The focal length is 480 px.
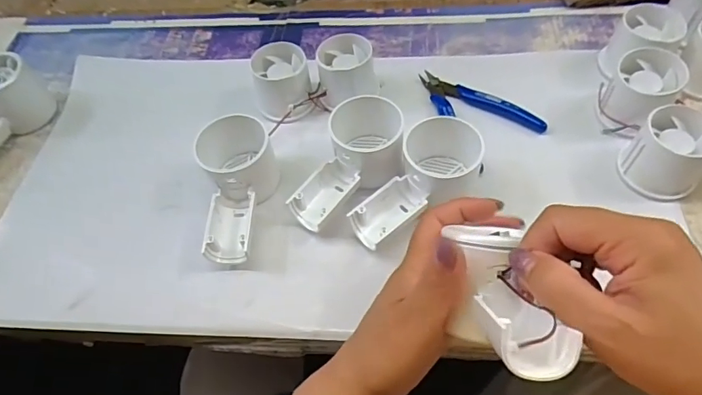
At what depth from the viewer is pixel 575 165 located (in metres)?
0.404

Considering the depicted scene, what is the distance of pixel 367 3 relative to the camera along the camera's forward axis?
55.1 centimetres

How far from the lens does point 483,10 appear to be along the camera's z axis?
0.528m

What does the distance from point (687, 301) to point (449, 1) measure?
1.425 feet

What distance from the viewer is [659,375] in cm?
19.9

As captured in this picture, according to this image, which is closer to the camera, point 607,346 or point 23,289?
point 607,346

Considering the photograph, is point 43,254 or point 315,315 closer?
point 315,315

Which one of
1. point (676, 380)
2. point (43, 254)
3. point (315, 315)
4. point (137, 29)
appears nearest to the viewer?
point (676, 380)

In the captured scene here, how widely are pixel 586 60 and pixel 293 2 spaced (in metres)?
0.326

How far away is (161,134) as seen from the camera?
467 millimetres

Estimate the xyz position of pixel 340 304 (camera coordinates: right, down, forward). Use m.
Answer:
(-0.008, 0.079, 0.358)

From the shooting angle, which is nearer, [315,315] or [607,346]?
[607,346]

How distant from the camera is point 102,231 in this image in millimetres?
419

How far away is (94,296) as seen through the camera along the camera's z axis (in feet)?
1.259

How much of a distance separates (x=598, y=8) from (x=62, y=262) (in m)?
0.565

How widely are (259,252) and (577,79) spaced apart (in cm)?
33.1

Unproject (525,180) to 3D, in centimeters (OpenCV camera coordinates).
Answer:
(14.4, -1.4, 40.1)

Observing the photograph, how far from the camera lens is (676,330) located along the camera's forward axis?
196 mm

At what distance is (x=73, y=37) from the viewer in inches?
22.30

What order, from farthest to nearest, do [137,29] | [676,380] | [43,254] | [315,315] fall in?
1. [137,29]
2. [43,254]
3. [315,315]
4. [676,380]

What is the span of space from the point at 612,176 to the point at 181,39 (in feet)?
1.509

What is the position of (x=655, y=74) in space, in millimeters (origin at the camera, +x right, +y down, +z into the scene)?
(248, -100, 395)

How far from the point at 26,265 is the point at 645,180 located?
502 millimetres
